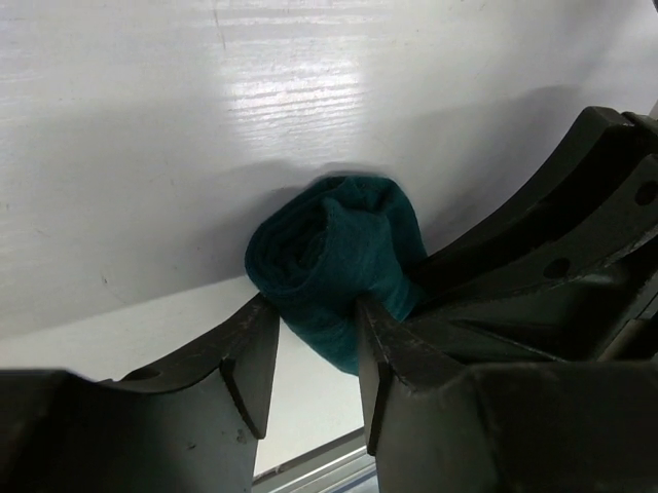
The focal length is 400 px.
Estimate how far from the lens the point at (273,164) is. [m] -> about 0.135 meters
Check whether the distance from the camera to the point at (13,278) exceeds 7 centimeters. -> yes
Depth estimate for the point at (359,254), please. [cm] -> about 14.3 centimeters
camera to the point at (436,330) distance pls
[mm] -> about 175 millimeters
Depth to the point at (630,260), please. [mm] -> about 132 millimeters
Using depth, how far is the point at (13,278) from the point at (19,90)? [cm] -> about 5.6 centimeters
